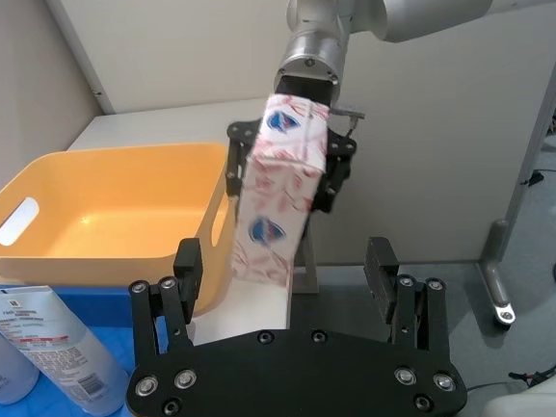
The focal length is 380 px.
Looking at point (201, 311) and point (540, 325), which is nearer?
point (201, 311)

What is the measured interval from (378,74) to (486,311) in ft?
2.48

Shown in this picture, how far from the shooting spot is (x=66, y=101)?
82.8 cm

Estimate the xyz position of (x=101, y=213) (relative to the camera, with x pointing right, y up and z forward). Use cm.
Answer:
(-25.2, -0.7, 53.4)

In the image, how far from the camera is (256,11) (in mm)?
742

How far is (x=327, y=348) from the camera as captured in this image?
4.48 inches

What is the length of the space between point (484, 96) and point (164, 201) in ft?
2.30

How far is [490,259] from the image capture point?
1.11 metres

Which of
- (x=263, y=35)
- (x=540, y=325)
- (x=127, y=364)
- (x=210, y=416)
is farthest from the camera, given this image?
(x=540, y=325)

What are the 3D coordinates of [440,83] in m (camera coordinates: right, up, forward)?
(0.342, 0.263, 0.799)

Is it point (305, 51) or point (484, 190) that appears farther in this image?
point (484, 190)

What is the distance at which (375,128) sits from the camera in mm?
884

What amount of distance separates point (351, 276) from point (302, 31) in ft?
3.40

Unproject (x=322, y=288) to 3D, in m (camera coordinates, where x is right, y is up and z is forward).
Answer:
(0.145, -0.263, 1.250)

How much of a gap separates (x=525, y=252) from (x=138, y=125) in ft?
4.08

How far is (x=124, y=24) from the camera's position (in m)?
0.78

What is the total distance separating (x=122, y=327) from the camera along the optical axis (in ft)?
1.47

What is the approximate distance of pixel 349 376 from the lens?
0.11m

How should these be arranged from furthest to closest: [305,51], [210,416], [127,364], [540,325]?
[540,325] → [127,364] → [305,51] → [210,416]

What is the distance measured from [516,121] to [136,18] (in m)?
0.85

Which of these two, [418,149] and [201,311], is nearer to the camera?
[201,311]

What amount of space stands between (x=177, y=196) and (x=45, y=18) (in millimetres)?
575

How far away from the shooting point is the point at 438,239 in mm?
1096
